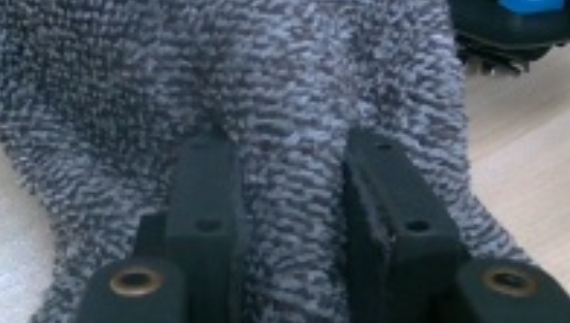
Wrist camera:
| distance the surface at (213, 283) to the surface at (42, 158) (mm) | 49 |
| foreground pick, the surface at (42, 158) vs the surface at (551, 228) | surface at (42, 158) |
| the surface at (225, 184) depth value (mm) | 85 |
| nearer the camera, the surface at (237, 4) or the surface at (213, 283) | surface at (213, 283) |
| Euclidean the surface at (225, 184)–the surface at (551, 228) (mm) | 117 |
